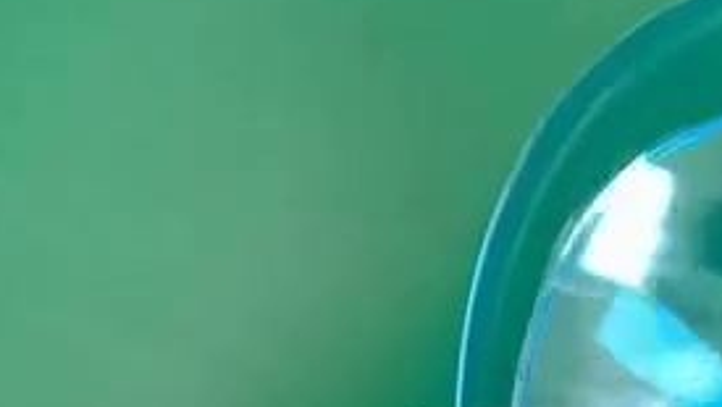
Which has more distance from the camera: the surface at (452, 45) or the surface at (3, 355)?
surface at (452, 45)
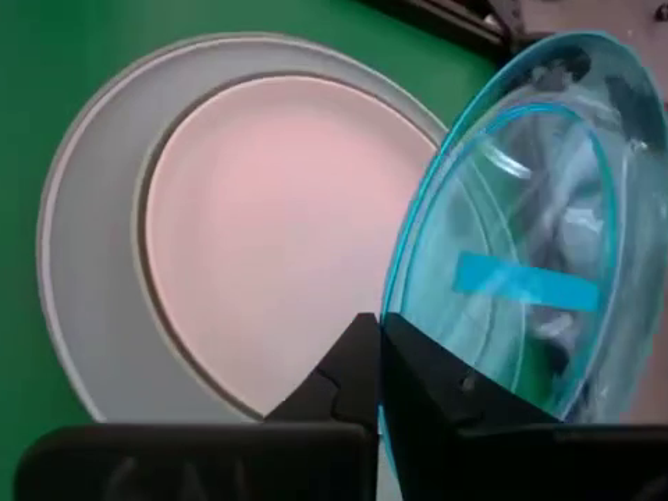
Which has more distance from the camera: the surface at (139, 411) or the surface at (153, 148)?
surface at (153, 148)
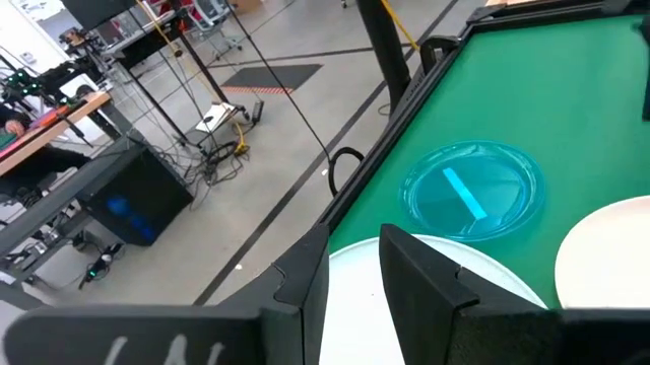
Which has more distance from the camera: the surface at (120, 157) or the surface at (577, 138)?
surface at (120, 157)
